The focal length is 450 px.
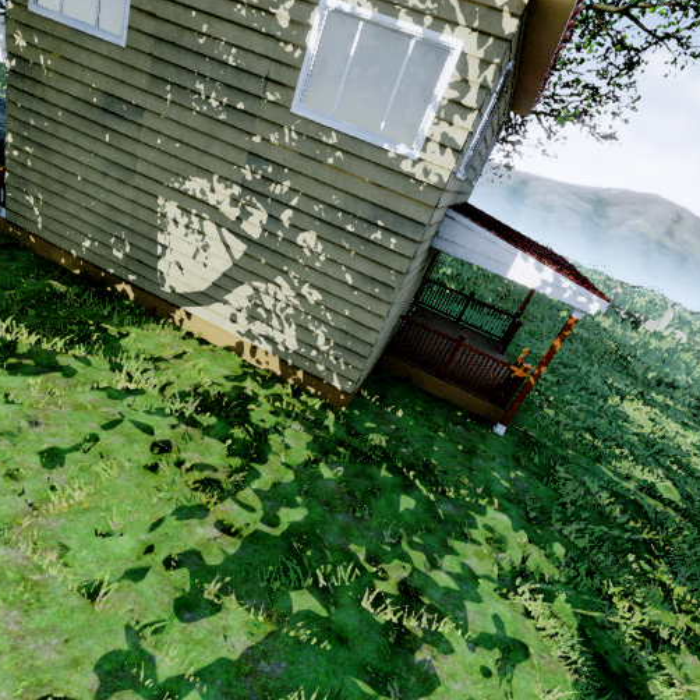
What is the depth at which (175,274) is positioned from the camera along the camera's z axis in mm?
8074

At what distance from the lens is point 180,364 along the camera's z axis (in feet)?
23.9

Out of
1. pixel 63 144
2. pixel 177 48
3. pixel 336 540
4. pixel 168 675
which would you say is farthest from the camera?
pixel 63 144

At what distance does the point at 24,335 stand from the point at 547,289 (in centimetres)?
863

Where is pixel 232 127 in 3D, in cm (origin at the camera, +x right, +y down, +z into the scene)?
(-185, -342, 700)

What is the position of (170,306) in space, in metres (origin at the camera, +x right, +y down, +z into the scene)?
(-3.45, -0.82, 8.34)

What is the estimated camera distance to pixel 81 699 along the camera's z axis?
2.98 metres

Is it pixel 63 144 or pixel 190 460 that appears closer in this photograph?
pixel 190 460

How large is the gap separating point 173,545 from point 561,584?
5116mm

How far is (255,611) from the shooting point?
4.09 metres

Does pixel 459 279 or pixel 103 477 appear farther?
pixel 459 279

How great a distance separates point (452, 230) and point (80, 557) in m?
7.56

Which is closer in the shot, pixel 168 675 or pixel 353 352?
pixel 168 675

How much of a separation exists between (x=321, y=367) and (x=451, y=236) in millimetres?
3416

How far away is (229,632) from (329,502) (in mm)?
2189

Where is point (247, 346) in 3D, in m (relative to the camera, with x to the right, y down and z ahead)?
(-1.92, -0.04, 8.12)

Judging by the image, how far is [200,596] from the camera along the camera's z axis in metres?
4.01

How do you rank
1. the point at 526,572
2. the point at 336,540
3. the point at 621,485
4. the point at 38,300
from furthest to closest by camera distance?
the point at 621,485 → the point at 38,300 → the point at 526,572 → the point at 336,540

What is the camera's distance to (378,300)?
717 centimetres

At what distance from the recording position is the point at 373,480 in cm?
654

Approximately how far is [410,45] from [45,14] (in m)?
6.12

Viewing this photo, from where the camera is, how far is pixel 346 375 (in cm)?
771

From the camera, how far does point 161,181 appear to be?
299 inches
